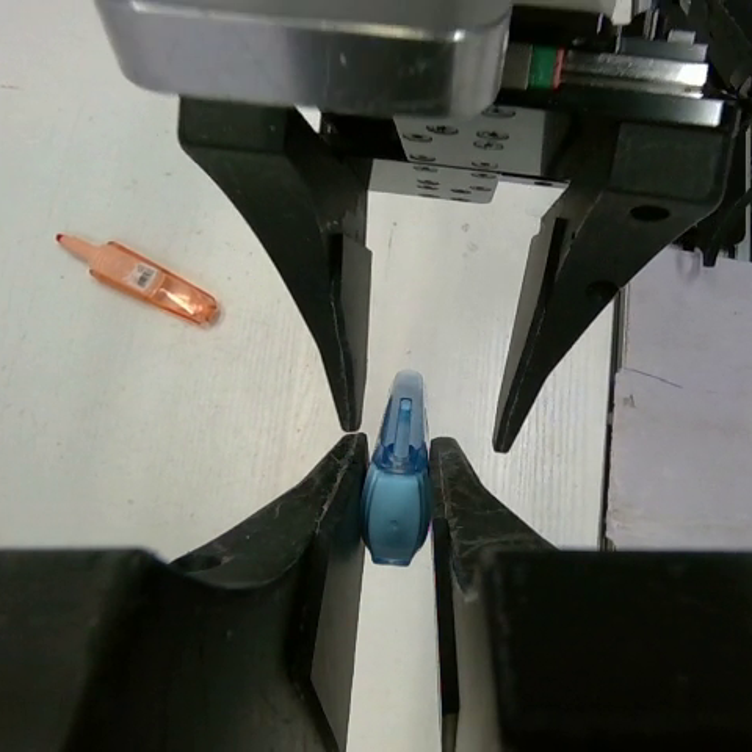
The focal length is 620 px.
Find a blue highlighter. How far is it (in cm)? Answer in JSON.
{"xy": [397, 484], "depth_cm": 11.9}
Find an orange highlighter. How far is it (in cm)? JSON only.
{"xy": [118, 267], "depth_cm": 39.1}
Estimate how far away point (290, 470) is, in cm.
38.6
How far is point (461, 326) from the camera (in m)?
0.41
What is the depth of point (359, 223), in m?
0.18
